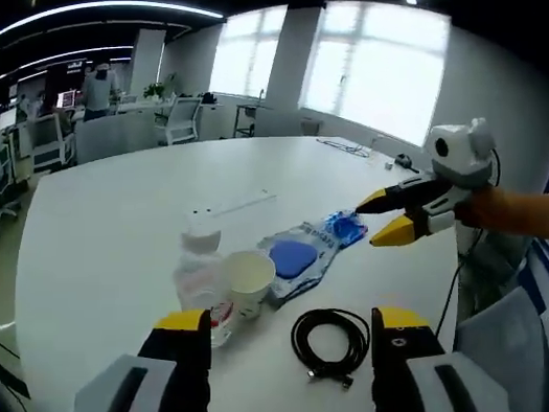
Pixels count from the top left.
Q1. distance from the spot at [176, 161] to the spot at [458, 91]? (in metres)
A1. roughly 2.562 metres

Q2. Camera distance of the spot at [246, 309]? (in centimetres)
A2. roughly 25.8 centimetres

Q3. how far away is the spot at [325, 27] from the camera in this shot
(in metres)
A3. roughly 2.230 metres

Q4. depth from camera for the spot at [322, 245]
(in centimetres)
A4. roughly 44.5 centimetres

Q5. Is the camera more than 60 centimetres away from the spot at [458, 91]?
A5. yes

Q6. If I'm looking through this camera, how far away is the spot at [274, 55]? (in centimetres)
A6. roughly 280.4 centimetres

